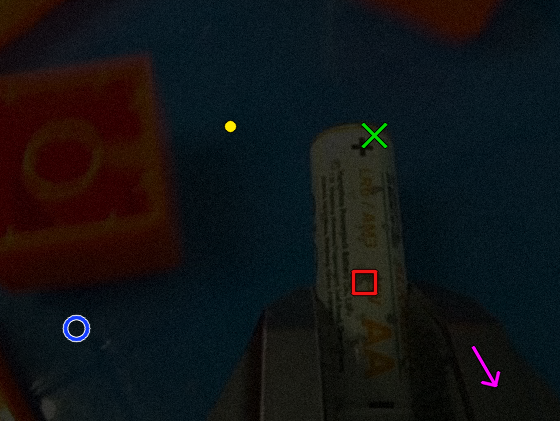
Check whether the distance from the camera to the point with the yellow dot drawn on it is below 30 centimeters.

yep

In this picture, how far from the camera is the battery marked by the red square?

9.8 centimeters

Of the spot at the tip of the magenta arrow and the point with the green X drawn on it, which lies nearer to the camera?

the spot at the tip of the magenta arrow

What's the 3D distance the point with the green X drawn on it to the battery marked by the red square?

2.7 centimeters

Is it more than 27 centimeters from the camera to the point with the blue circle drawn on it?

nope

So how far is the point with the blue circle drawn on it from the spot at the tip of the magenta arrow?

7.9 centimeters

